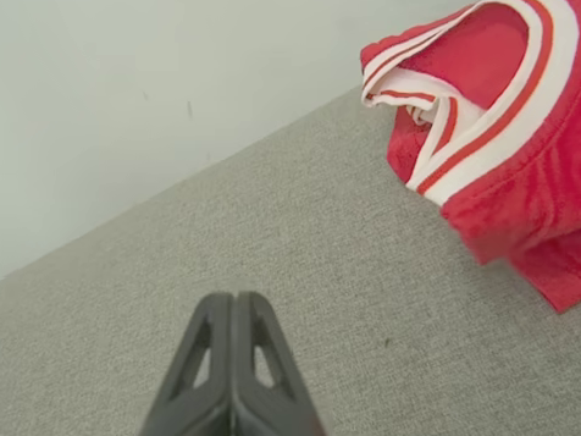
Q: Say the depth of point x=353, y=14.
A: The camera is 23.3 inches from point x=353, y=14.
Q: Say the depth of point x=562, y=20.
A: The camera is 8.7 inches from point x=562, y=20.
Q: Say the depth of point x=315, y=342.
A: The camera is 9.8 inches from point x=315, y=342.
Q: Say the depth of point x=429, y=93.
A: The camera is 10.7 inches from point x=429, y=93.
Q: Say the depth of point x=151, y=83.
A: The camera is 24.2 inches from point x=151, y=83.
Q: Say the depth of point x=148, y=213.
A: The camera is 17.9 inches from point x=148, y=213.
